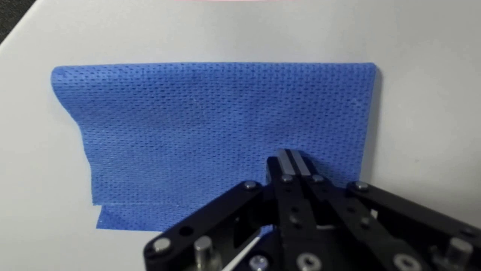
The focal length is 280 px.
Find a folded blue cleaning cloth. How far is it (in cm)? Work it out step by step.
Pixel: (188, 139)
Endpoints: (84, 149), (364, 142)
Span in the image = √((364 − 84)² + (149 − 142)²) = 280 px
Real span ≈ 18.5 cm
Depth = focal length × real span / span in the image = 280 × 18.5 / 280 = 18.5 cm
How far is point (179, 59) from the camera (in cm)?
17.2
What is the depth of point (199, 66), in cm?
15.9
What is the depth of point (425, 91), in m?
0.17
